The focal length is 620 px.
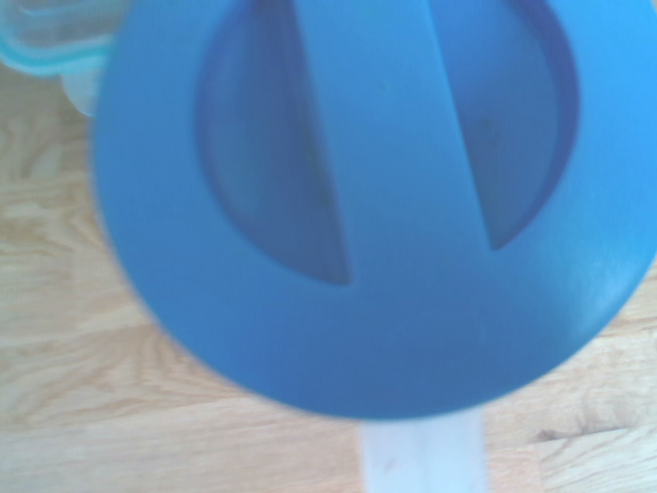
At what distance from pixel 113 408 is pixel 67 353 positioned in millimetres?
42

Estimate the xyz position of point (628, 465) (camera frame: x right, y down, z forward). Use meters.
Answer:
(0.162, 0.122, 0.341)

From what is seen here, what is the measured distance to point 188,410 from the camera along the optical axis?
358 mm

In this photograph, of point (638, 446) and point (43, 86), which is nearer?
point (638, 446)

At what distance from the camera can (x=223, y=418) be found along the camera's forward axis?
357 mm

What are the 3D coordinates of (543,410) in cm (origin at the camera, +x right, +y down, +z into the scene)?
(11.8, 9.4, 34.8)

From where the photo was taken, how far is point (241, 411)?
35.7 cm

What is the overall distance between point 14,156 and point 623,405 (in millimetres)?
387

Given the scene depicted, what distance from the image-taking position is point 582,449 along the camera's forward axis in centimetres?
34.4

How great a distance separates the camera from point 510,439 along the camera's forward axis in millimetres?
346

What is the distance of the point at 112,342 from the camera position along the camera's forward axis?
0.366 metres

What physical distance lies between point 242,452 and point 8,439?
0.443ft

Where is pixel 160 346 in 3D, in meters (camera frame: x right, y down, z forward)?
(-0.099, 0.062, 0.364)

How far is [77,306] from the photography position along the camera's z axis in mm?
371

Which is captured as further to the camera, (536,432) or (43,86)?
(43,86)

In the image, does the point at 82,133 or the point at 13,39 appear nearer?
the point at 13,39

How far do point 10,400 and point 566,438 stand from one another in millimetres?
315

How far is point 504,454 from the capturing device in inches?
13.58

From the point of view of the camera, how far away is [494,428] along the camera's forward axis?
34.8 cm

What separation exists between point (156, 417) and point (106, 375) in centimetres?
3.9

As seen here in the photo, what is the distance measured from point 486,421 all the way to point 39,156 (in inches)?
12.18
